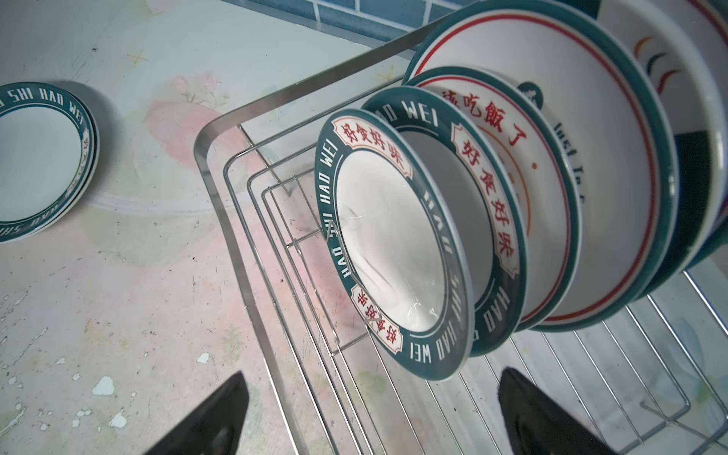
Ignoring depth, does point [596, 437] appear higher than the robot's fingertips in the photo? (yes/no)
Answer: No.
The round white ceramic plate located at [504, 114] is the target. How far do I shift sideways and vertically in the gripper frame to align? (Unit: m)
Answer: The in-plane displacement from the gripper axis to the round white ceramic plate located at [504, 114] amounts to 0.072m to the right and 0.081m up.
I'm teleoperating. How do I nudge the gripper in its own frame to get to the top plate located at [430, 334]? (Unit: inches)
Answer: Measured from the fingertips in gripper coordinates, the top plate located at [430, 334] lies 1.6in to the right, 1.4in down and 2.2in forward.
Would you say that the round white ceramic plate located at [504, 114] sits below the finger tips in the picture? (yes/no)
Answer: No.
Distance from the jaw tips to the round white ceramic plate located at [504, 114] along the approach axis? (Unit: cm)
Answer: The approach depth from the fingertips to the round white ceramic plate located at [504, 114] is about 8.4cm.
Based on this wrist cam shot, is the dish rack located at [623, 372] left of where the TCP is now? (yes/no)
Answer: no
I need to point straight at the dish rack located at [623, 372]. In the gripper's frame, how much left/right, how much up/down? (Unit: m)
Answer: To center the dish rack located at [623, 372] on the tool axis, the gripper moves 0.270m to the right and 0.151m down.
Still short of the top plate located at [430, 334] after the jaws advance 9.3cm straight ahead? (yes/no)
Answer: no
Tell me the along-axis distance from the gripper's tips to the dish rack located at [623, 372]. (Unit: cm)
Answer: To be level with the dish rack located at [623, 372], the gripper must still advance 11.7cm.
